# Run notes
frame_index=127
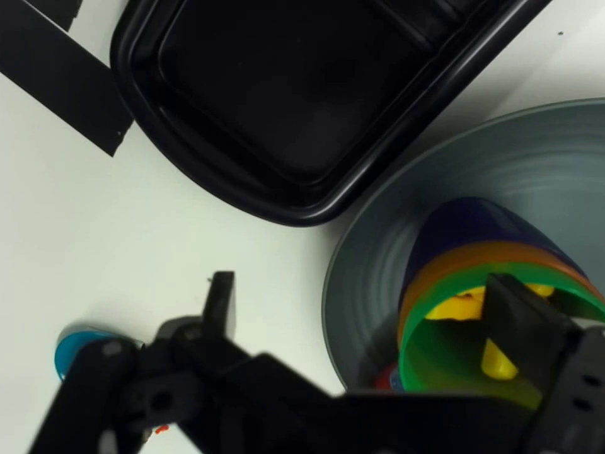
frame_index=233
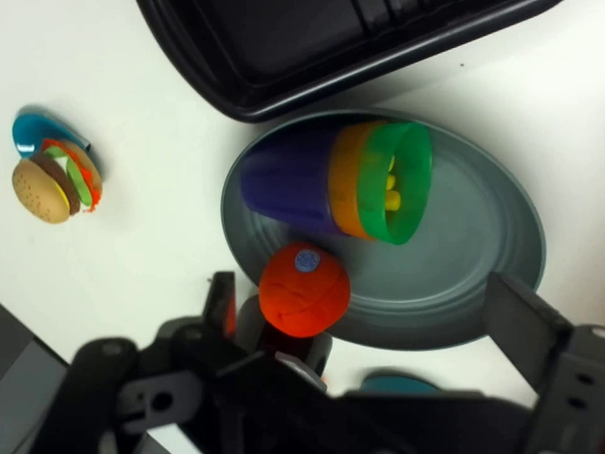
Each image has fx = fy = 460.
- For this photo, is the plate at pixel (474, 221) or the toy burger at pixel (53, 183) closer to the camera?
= plate
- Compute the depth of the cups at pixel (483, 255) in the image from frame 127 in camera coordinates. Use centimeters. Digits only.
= 19.2
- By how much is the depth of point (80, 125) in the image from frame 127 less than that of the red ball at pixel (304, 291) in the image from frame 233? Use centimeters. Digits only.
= 9.4
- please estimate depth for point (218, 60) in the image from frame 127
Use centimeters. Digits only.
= 25.8
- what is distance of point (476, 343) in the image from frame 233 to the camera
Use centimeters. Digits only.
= 46.2
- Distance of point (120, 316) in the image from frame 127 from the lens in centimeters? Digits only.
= 36.4
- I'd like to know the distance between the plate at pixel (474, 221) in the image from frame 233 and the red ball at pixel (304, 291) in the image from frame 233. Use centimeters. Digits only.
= 14.2
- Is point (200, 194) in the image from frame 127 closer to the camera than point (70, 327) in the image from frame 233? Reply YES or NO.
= YES
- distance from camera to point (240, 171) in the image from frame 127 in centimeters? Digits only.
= 26.7
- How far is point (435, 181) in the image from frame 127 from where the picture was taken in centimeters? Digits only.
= 25.8
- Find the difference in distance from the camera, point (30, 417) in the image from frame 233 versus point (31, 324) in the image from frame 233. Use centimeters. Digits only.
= 210.3
